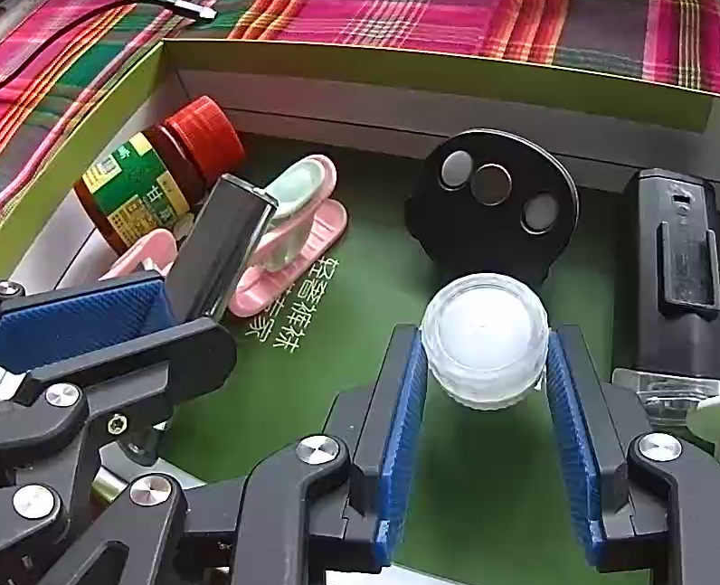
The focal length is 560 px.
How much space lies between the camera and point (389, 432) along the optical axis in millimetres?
90

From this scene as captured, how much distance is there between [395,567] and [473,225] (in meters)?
0.089

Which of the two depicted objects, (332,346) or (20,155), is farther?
(20,155)

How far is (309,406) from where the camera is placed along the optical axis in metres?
0.145

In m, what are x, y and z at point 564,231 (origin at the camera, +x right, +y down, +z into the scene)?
(0.052, -0.015, 0.134)

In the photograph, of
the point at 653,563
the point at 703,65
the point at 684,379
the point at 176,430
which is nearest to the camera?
the point at 653,563

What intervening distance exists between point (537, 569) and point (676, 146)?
122mm

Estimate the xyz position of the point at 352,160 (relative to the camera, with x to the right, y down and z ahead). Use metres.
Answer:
(-0.003, -0.044, 0.186)

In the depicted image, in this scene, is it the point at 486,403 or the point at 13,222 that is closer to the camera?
the point at 486,403

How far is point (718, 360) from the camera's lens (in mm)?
104

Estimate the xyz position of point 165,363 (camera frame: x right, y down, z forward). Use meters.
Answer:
(-0.044, 0.017, 0.120)

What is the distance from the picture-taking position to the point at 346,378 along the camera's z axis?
146mm

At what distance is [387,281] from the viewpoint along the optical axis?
15.8 centimetres

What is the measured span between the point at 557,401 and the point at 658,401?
25mm

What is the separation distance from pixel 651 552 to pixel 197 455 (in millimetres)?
114

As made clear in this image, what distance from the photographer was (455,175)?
0.484 ft

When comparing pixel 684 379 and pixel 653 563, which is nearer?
pixel 653 563

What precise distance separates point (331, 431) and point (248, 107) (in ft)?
0.489

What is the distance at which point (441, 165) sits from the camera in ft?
0.491

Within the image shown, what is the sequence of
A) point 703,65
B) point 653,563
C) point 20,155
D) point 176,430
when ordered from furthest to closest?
1. point 20,155
2. point 703,65
3. point 176,430
4. point 653,563

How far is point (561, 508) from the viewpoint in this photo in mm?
116

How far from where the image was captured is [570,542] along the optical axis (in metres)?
0.112

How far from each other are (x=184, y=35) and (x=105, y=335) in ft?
0.635
